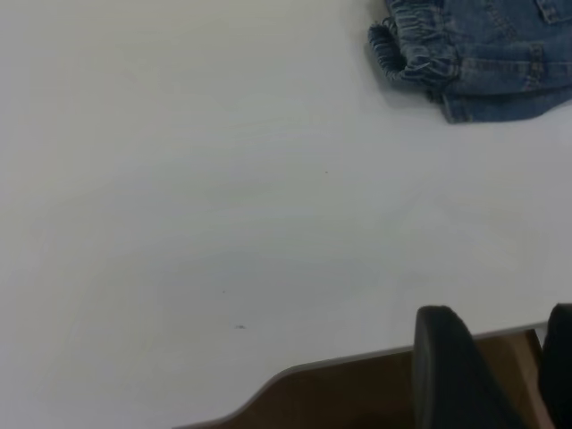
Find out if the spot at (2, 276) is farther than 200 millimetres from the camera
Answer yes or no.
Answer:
yes
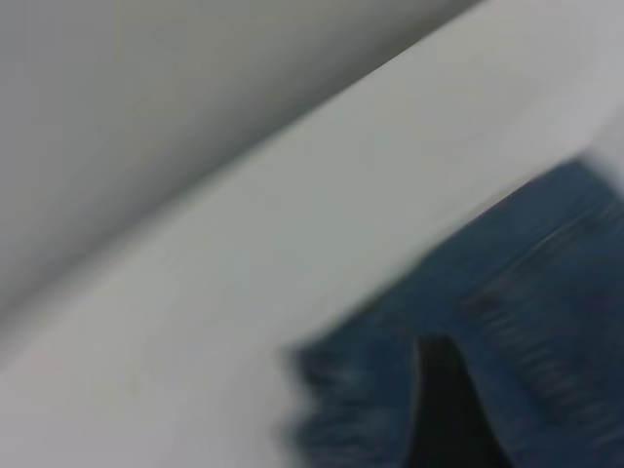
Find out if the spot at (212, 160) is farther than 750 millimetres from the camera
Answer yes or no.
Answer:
no
